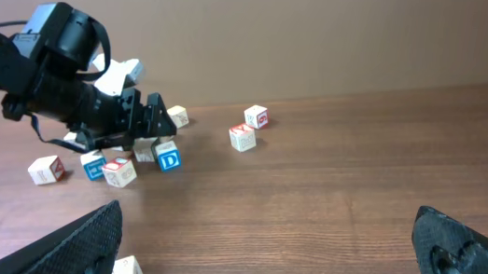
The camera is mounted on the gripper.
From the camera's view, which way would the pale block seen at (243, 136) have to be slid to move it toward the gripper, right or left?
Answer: Right.
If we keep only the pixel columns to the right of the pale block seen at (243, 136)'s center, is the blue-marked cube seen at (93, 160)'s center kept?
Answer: No.
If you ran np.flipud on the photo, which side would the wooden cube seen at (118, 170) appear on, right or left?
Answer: Left.
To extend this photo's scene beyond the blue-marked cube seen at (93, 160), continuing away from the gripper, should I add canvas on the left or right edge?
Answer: Left.
